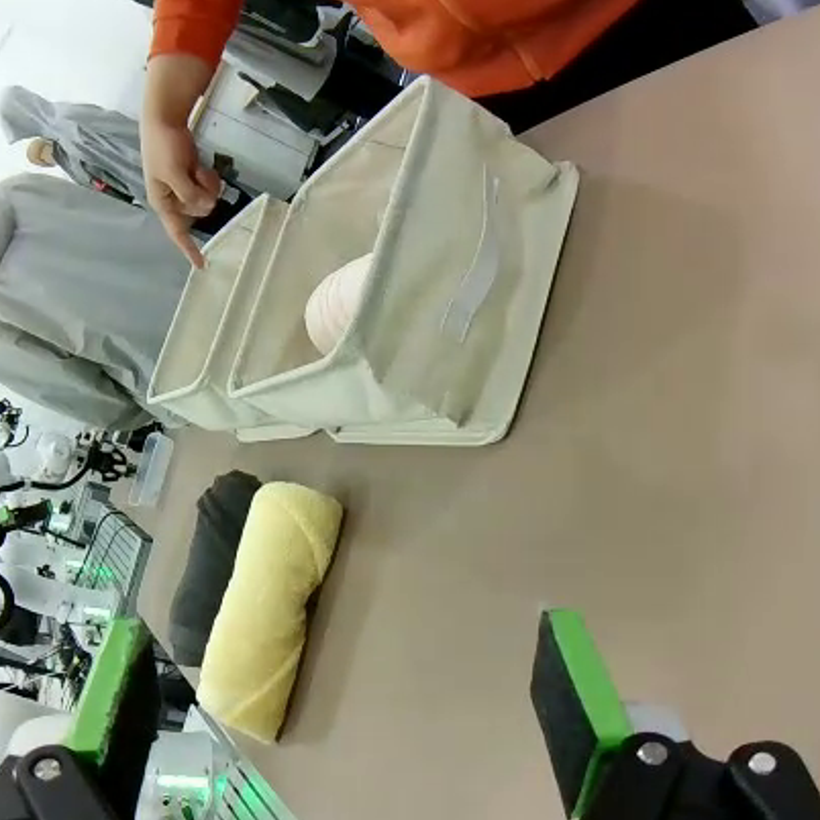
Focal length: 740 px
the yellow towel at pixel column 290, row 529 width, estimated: 71 mm
